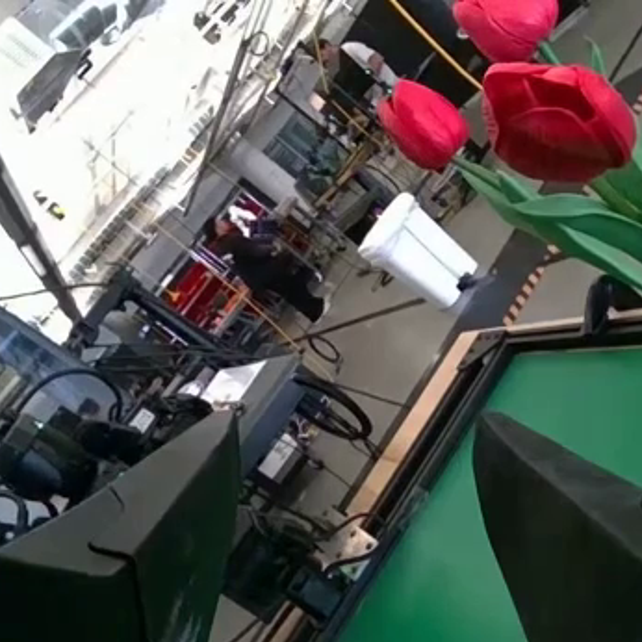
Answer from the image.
Input: How far ahead of the fingertips is the tulip at pixel (420,119), measured along the gripper's pointing direction? Answer in mm. Format: JSON
Output: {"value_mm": 207}
Input: How far to the side of the end effector does the tulip at pixel (420,119) lie? Answer in mm. Format: JSON Count right as positive.
Output: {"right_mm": 45}
